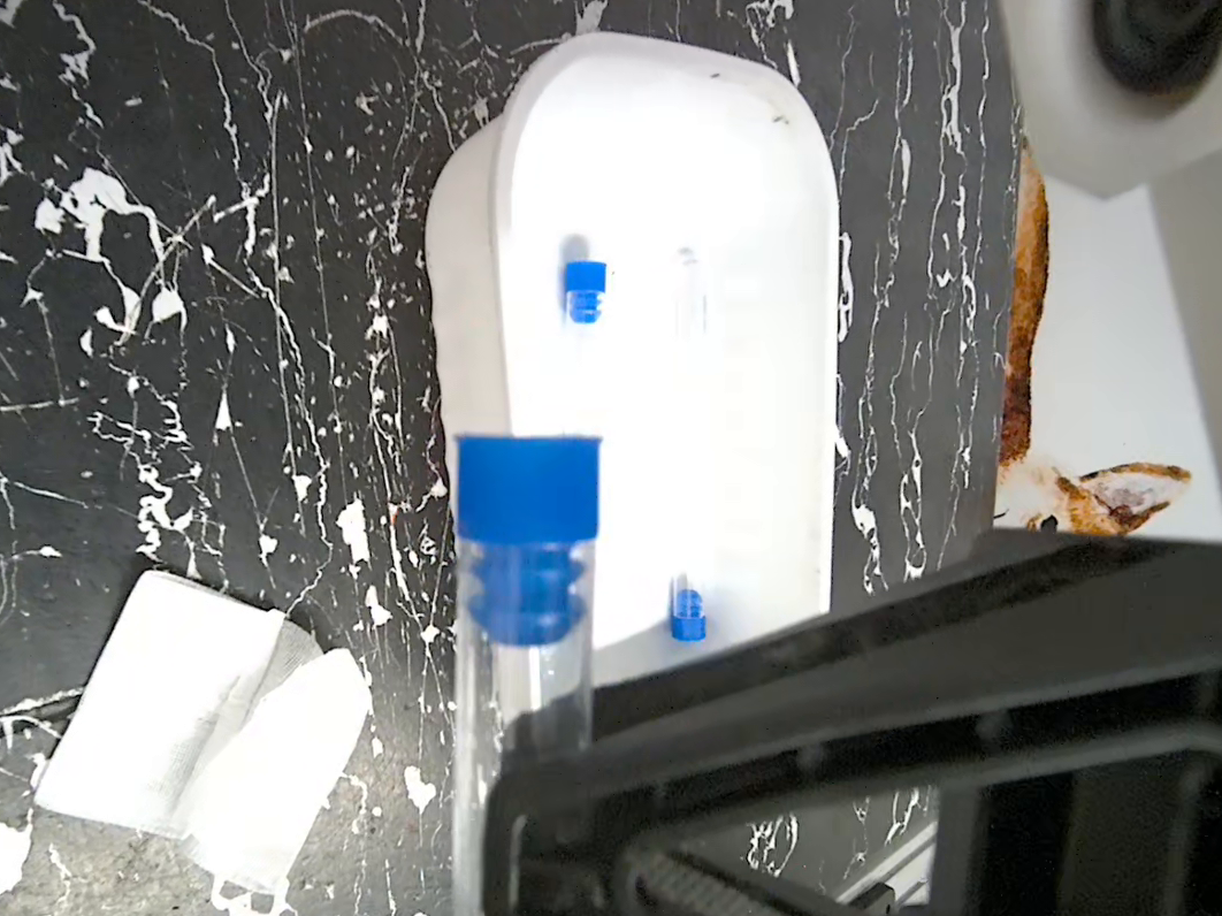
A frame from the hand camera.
Would a 4 centimeters slot accommodate the white wipe widthwise? Reply YES or NO.
NO.
